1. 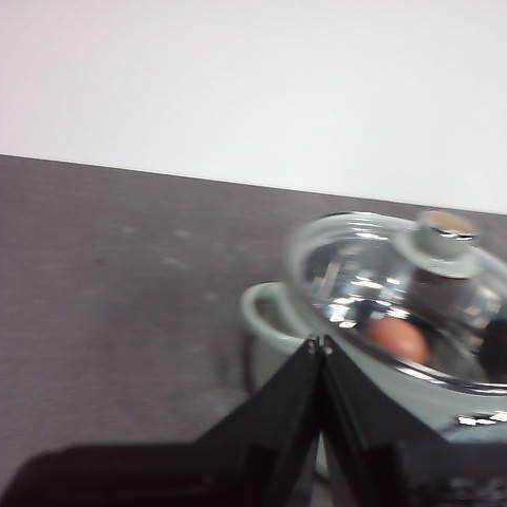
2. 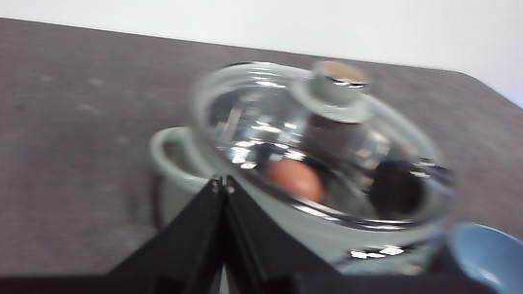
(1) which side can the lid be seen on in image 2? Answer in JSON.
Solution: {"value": "right"}
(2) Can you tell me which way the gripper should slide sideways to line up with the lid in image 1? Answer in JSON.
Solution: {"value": "right"}
